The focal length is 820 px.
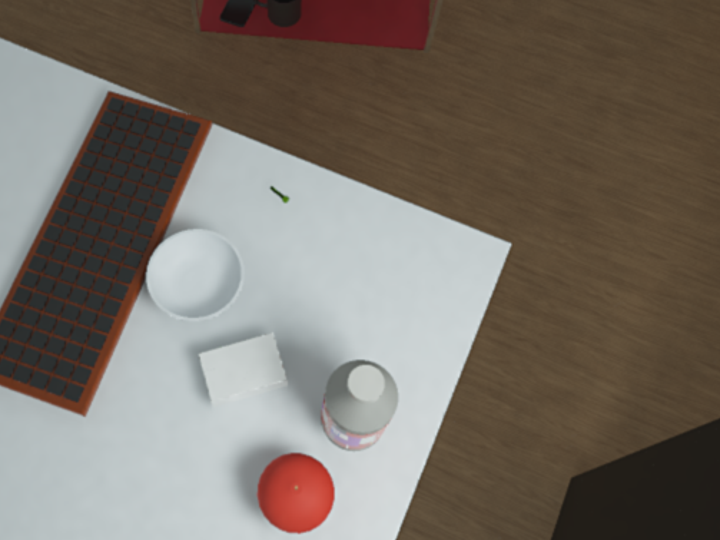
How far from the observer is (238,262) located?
0.855 meters

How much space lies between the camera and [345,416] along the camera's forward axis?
0.713 m

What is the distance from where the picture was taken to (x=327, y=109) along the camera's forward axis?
197.5cm

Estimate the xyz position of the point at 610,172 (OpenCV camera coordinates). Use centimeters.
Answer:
(57.1, -22.5, 196.9)

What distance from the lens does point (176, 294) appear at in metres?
0.859

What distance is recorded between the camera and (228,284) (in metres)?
0.864

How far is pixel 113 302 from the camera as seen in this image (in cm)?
83.6

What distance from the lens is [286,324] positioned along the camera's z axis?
2.826ft

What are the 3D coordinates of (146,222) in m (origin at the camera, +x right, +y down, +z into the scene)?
(-0.231, -0.051, 0.872)

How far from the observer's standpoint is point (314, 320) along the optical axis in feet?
2.840

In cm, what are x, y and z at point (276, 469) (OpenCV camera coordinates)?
(-7.6, 18.2, 75.0)

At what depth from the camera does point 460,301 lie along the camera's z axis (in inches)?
34.89
